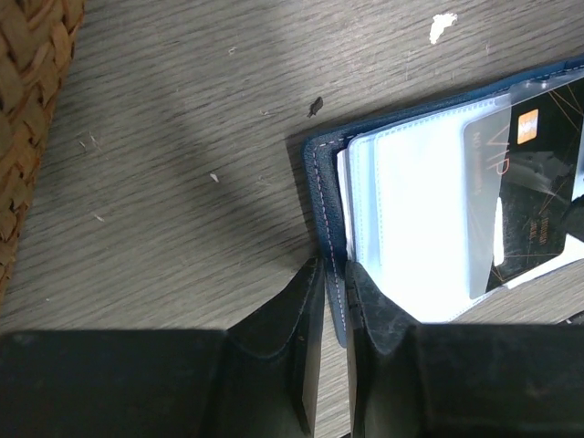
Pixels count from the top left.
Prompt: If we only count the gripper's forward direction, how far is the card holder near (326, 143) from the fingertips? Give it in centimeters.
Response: 1.5

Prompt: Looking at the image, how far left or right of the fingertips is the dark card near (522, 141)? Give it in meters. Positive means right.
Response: 0.069

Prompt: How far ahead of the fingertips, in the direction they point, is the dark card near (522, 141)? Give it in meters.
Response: 0.030

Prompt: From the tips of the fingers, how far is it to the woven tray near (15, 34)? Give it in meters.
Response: 0.113

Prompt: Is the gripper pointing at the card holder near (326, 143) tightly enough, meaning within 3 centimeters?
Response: No

